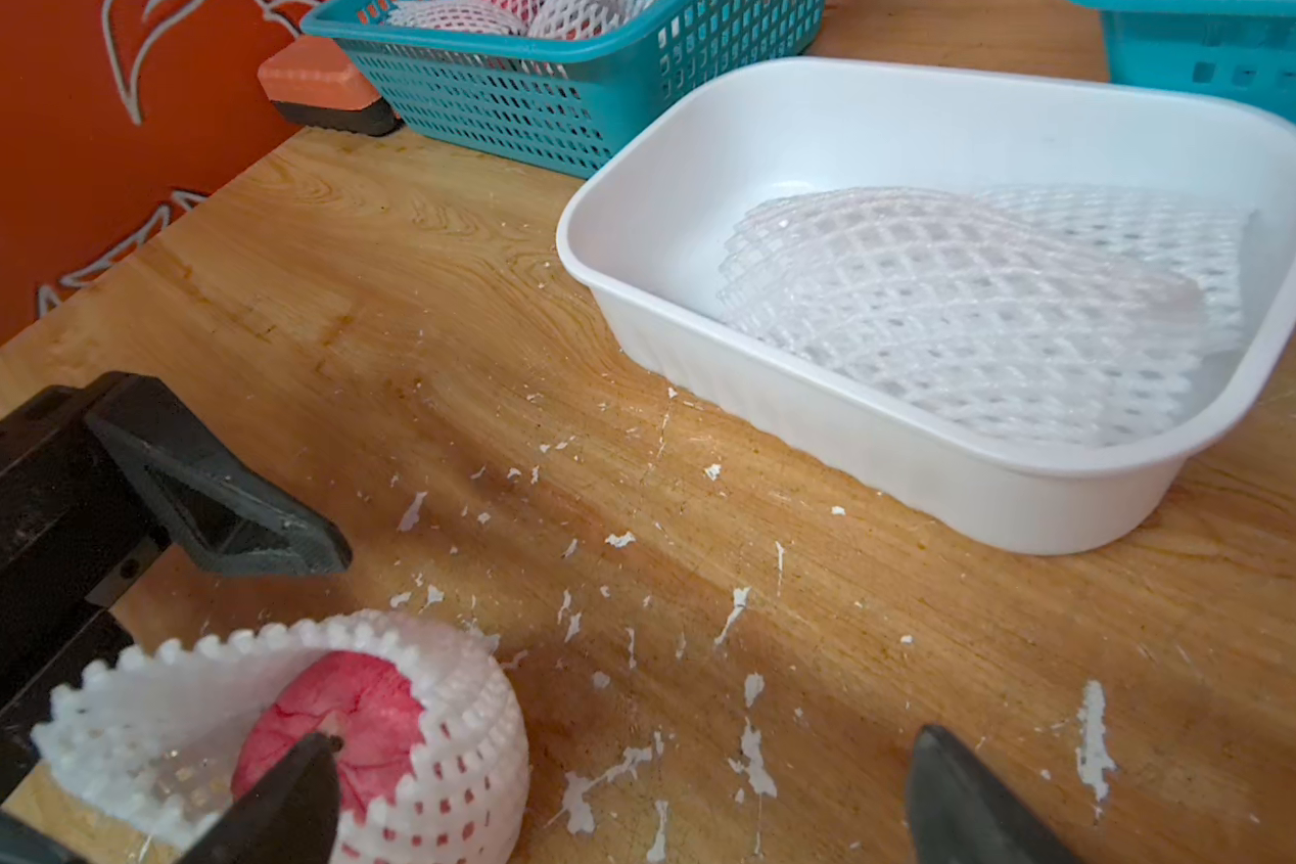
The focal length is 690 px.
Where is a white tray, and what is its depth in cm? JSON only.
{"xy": [807, 123], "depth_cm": 35.5}
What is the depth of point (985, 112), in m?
0.286
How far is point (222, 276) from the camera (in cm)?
53.0
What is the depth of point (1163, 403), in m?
0.178
